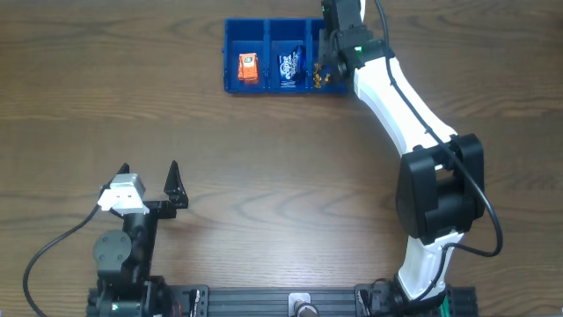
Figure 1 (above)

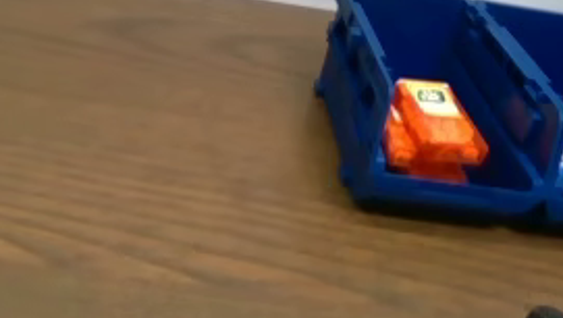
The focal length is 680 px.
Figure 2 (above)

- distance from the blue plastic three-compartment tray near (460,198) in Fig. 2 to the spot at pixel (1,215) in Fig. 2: 248mm.
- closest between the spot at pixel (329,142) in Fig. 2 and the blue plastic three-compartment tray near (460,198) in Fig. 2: The blue plastic three-compartment tray near (460,198) in Fig. 2.
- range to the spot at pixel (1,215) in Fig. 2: 329mm.
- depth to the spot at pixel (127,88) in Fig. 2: 450mm.
